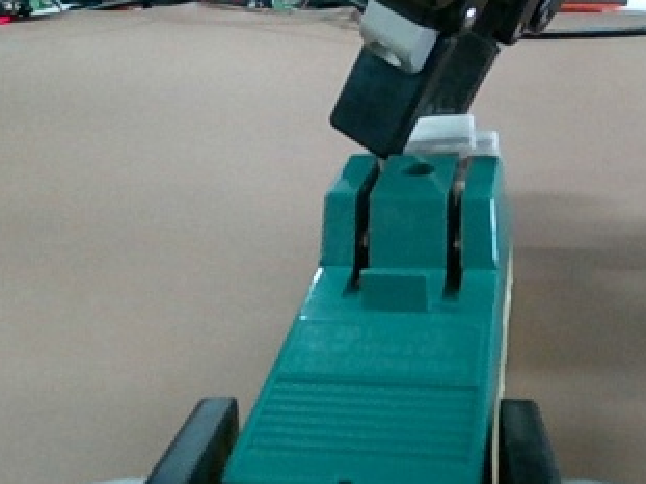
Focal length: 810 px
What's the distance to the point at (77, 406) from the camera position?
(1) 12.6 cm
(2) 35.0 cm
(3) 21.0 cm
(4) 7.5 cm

3

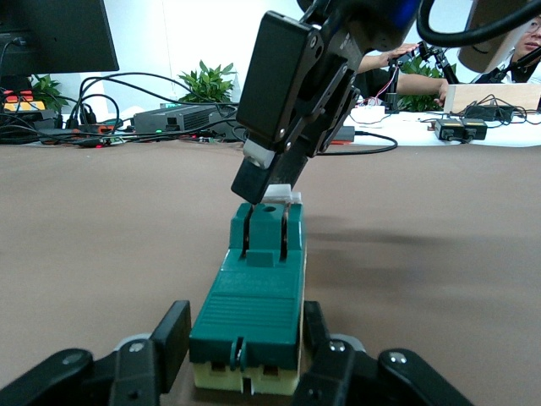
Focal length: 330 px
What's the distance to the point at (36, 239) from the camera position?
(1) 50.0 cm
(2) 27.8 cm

2

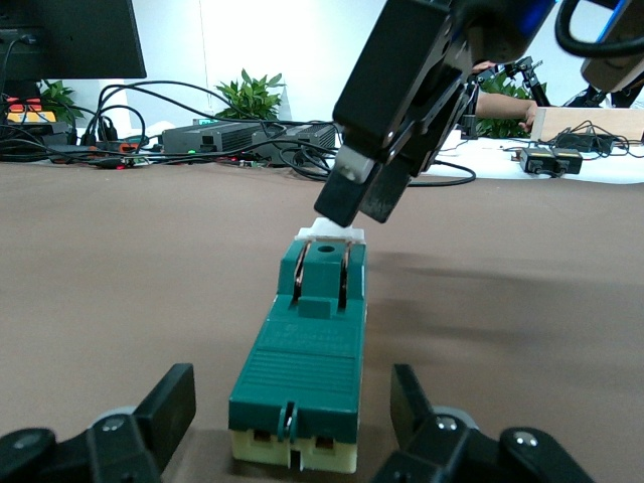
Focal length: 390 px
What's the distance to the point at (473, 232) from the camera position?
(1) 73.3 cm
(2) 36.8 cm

2

